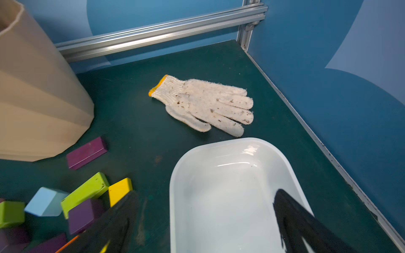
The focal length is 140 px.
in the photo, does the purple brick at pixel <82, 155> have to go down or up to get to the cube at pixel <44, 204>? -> down
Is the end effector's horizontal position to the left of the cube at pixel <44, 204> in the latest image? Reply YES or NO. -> NO
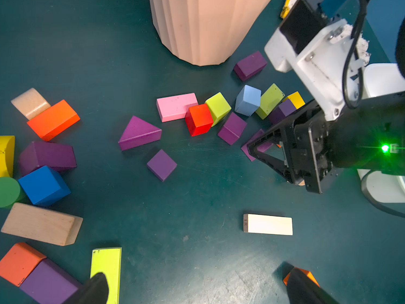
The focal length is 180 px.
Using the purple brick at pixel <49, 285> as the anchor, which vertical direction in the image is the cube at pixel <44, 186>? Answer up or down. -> up
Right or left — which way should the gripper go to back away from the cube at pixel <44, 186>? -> right
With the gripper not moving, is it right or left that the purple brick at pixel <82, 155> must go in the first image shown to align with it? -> right
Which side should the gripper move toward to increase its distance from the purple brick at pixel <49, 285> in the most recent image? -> right
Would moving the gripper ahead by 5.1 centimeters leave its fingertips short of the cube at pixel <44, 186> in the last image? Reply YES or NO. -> YES
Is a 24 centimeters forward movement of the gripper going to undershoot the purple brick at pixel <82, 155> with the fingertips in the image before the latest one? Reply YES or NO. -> NO
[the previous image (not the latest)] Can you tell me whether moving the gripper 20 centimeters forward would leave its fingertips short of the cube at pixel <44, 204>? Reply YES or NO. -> NO
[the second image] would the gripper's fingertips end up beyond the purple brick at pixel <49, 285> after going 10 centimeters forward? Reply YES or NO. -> YES
